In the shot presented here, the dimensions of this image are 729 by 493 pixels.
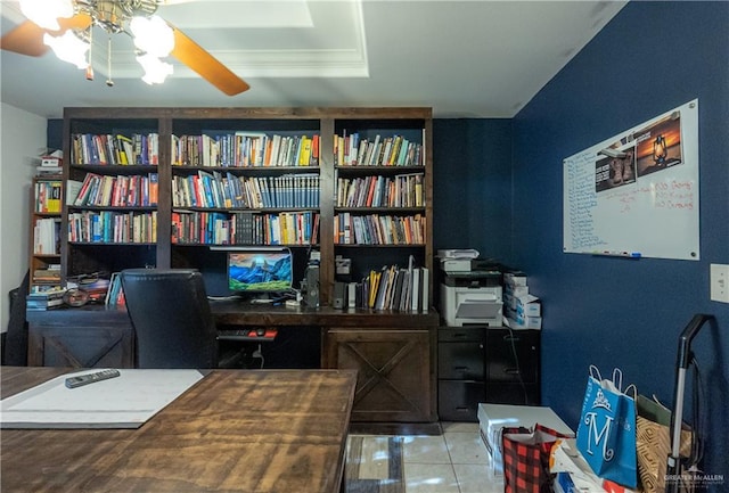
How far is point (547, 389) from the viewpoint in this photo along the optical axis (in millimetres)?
2348

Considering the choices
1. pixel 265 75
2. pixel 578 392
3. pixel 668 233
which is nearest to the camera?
pixel 668 233

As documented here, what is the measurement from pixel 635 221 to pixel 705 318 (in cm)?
50

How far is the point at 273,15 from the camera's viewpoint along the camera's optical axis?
1933 millimetres

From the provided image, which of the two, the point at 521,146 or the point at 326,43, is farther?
the point at 521,146

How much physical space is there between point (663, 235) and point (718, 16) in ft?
2.41

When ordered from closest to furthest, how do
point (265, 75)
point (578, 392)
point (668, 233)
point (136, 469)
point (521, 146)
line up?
1. point (136, 469)
2. point (668, 233)
3. point (578, 392)
4. point (265, 75)
5. point (521, 146)

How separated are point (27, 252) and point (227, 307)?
6.32ft

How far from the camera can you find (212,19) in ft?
6.41

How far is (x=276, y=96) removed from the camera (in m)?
2.63

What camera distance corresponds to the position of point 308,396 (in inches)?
43.8

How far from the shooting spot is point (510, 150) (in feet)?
9.98

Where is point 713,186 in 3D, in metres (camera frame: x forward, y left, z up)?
(1.14, -1.15, 0.20)

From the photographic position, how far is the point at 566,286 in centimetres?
208

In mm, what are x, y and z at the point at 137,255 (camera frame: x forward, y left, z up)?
(3078, 2020, -81)

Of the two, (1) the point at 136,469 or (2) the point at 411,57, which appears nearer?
(1) the point at 136,469

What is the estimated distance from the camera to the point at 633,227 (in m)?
1.49

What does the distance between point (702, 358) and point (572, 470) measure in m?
0.64

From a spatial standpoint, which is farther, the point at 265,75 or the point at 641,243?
the point at 265,75

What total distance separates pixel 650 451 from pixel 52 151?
4.32 m

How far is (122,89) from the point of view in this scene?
252 centimetres

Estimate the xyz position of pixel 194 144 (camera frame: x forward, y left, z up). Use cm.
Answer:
(274, 135, 81)

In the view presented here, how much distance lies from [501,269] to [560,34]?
1719 millimetres
